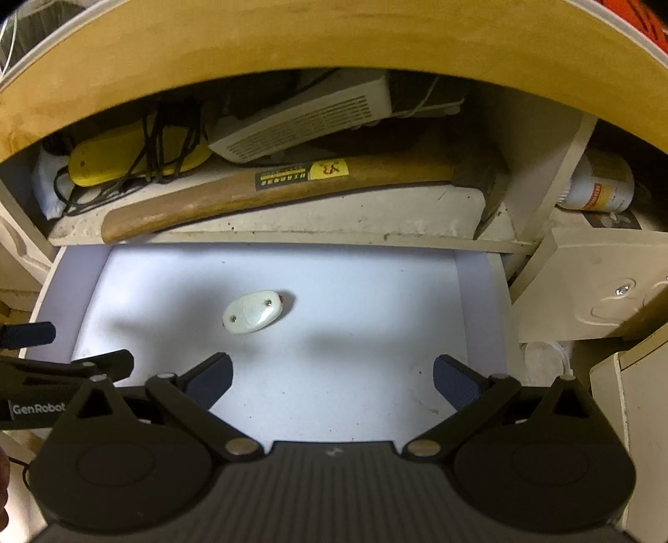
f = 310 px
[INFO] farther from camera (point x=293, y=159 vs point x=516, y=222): point x=293, y=159
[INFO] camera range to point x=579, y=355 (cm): 31.8
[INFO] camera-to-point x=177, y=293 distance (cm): 28.5
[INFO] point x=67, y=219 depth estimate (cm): 23.8
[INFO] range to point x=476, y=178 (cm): 21.2
